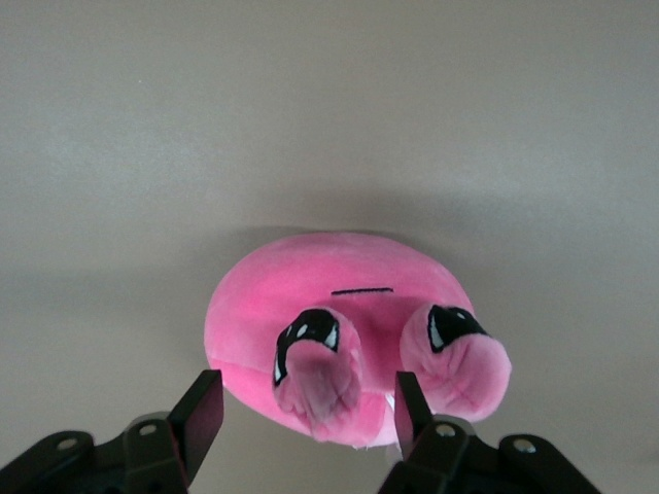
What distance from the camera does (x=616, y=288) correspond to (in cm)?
38.3

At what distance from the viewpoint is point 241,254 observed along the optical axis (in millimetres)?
332

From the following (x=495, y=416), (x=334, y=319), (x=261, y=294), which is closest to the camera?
(x=334, y=319)

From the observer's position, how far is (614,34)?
34.0 centimetres

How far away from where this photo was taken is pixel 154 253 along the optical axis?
0.323 meters

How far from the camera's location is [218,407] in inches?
6.10

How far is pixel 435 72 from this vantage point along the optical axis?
32.7cm

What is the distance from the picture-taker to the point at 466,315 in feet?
0.628

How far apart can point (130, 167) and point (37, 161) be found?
6.7 centimetres

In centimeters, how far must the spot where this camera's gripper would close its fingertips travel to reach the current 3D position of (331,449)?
24.4

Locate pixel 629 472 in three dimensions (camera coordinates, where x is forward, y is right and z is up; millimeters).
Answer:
(424, 317, -237)

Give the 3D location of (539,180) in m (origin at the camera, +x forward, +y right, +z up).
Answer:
(0.354, 0.184, 0.063)

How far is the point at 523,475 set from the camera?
93mm

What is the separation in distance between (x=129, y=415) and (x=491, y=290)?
1.120 feet

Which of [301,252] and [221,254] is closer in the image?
[301,252]

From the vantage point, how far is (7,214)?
0.304 m

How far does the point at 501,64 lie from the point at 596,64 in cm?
8.7

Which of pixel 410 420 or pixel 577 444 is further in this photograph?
pixel 577 444

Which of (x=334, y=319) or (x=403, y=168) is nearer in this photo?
(x=334, y=319)

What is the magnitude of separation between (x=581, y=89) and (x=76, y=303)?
1.521 feet

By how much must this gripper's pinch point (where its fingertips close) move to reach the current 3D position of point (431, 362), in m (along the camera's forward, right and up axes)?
(0.016, 0.055, 0.012)

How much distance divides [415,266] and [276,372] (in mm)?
101

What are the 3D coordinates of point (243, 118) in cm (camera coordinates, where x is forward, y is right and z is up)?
(31.4, -7.0, 10.5)

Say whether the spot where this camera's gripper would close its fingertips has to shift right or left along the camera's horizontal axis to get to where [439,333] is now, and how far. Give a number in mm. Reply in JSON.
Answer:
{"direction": "right", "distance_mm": 59}

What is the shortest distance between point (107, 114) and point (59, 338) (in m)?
0.185

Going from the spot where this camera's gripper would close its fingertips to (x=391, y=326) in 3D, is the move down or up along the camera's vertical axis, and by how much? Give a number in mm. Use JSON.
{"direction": "up", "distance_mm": 22}

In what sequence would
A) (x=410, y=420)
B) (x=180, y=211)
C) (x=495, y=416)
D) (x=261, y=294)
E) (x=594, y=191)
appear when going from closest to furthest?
(x=410, y=420) < (x=261, y=294) < (x=180, y=211) < (x=594, y=191) < (x=495, y=416)
